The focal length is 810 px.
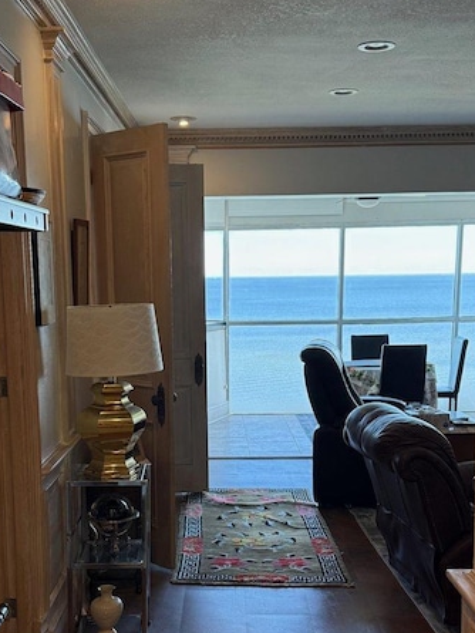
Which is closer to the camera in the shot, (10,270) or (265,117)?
(10,270)

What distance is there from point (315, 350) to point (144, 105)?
205cm

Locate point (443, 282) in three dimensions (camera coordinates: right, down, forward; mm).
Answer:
(2294, -365, 9143)

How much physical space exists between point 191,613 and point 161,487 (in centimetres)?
76

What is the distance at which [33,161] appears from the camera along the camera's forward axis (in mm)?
3140

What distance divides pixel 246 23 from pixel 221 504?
3.23m

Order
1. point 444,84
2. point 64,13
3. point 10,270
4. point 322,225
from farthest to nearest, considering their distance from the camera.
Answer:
point 322,225
point 444,84
point 64,13
point 10,270

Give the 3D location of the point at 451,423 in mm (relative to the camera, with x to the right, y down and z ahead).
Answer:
(1461, 732, 5483)

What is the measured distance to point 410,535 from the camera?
12.9 feet

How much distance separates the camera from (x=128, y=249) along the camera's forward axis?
4377mm

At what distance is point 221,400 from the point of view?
358 inches

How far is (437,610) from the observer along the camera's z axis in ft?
12.2

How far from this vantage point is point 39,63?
338 cm

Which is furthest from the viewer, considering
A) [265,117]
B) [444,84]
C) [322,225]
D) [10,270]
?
[322,225]

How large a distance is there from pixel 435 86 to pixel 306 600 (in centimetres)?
333

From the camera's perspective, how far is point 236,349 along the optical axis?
31.0ft

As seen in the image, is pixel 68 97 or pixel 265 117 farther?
pixel 265 117

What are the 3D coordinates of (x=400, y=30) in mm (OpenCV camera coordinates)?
(779, -1356, 4054)

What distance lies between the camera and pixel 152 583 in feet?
13.5

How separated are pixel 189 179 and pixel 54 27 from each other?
2216mm

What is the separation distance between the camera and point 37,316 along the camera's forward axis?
309 cm

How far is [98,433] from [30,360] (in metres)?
0.66

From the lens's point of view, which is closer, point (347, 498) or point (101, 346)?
point (101, 346)
